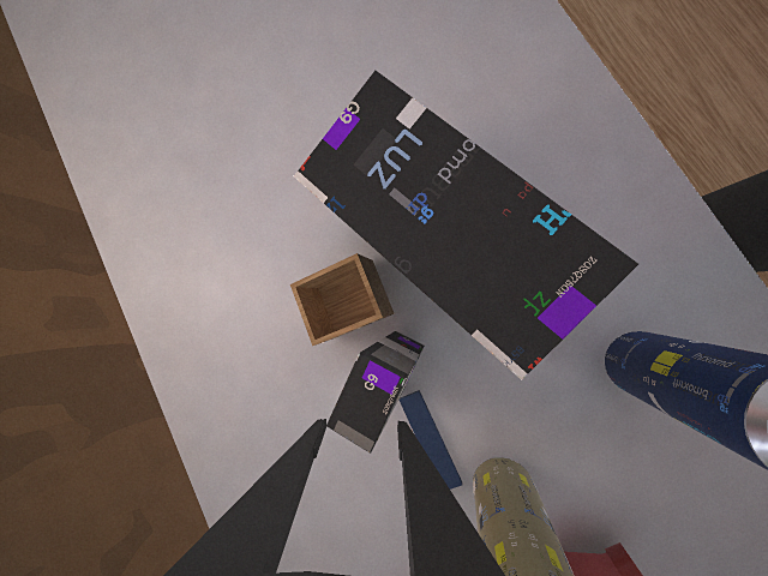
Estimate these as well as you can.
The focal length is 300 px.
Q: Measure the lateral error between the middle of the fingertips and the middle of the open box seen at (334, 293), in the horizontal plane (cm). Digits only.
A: 8.3
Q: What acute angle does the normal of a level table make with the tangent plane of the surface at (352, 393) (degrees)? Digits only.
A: 90
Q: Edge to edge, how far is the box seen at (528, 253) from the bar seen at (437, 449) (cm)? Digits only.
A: 8.1
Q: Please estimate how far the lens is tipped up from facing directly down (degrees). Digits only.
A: 13
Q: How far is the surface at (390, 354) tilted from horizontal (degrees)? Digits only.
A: 90
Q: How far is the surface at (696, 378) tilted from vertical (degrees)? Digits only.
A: 0
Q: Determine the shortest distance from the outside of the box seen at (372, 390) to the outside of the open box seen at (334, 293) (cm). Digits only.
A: 1.6
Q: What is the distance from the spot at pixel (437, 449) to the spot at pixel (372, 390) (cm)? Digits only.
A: 14.8
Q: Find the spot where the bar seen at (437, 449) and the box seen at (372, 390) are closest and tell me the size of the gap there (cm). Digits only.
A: 0.4
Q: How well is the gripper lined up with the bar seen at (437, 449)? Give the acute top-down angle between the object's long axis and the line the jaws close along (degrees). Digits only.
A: 63
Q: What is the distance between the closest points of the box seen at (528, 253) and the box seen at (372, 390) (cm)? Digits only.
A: 4.5
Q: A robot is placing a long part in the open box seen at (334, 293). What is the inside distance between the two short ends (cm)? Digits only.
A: 6.1
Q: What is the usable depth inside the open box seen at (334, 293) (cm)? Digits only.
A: 4.7
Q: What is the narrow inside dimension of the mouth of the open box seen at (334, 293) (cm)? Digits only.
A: 5.1
